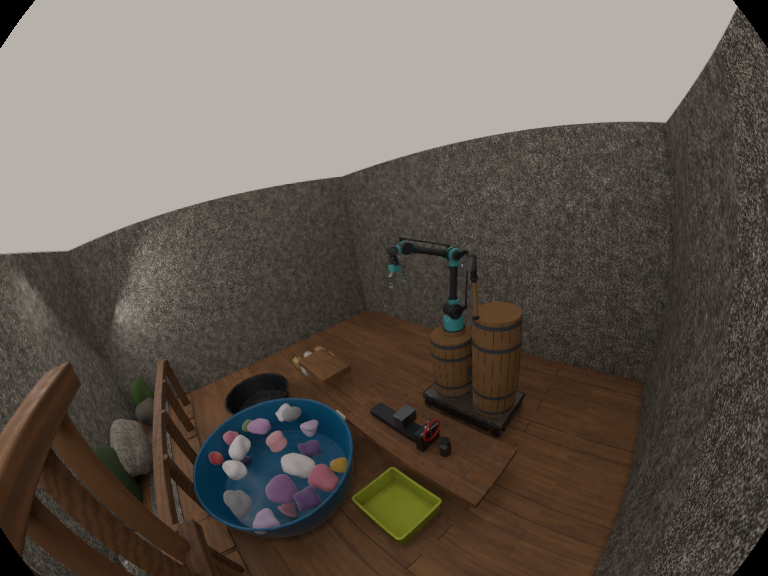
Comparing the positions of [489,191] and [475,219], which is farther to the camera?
[475,219]

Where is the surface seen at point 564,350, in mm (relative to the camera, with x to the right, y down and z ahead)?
(1932, 669, 2425)

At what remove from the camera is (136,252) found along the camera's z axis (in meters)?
2.367

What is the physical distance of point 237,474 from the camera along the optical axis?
4.709 feet

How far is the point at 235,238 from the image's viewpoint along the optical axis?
327.4cm

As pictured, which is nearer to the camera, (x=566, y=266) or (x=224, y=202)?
(x=566, y=266)

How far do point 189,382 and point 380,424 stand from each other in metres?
2.910

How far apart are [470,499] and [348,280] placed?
3.870 m

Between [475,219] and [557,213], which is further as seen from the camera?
[475,219]

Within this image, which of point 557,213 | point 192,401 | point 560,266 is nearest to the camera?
point 557,213

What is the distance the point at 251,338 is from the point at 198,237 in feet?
5.285

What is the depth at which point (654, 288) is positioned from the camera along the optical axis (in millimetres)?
1543

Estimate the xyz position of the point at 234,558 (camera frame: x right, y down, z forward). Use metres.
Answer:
(-1.005, 1.818, 0.972)

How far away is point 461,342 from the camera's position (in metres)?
2.022

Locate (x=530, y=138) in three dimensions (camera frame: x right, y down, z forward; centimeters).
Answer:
(135.6, -138.3, 200.7)

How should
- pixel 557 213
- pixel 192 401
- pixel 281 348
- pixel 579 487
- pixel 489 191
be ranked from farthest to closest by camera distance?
1. pixel 281 348
2. pixel 192 401
3. pixel 489 191
4. pixel 557 213
5. pixel 579 487

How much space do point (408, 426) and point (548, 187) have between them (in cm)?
234.9

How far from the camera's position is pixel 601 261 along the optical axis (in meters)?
1.901

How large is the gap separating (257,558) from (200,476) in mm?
777

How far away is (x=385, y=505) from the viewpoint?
145.6 cm

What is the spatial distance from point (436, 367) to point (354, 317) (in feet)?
8.937

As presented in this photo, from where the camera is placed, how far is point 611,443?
135.7 centimetres

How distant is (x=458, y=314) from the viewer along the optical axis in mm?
2086
